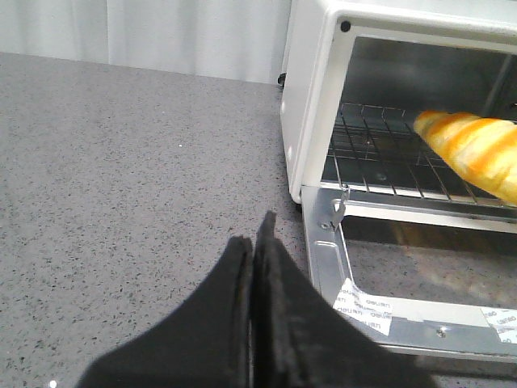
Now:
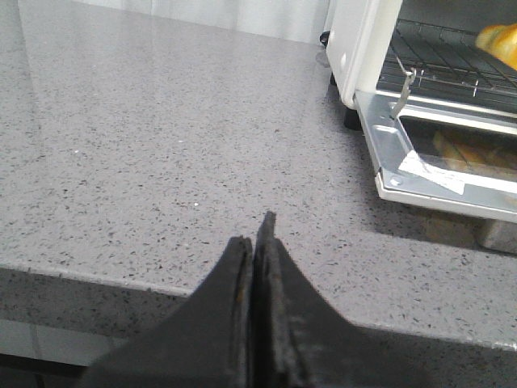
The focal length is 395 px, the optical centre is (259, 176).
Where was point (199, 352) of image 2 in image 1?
on the gripper
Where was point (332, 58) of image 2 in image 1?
[284, 130]
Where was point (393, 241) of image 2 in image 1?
hidden
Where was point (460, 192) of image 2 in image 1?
[387, 333]
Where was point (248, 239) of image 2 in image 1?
on the gripper
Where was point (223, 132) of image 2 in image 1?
[177, 241]
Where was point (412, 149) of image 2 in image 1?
[348, 276]
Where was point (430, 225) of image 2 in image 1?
hidden
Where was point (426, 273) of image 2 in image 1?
out of view
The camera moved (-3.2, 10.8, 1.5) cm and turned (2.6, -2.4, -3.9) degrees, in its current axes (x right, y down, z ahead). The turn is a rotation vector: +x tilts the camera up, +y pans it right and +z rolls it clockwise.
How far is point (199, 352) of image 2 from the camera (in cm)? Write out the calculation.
In image 1: it moves with the camera, so can't triangulate
Depth by eye ≈ 6.1 cm
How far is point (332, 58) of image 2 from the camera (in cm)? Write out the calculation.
In image 1: (284, 130)
Lens distortion: small
Corrected for the turn = (284, 130) rotated by (-2.6, 2.4, 3.9) degrees = (303, 150)
Parallax in y = 150 − 58 = 92 px
Pixels from centre = 150 − 176 = -26 px
Depth = (focal length × move down − pixels from centre × move ahead) ÷ parallax = (395 × 10.8 − (-26) × 1.5) ÷ 92 = (4266 − (-39)) ÷ 92 = 4305 ÷ 92 = 46.8 cm
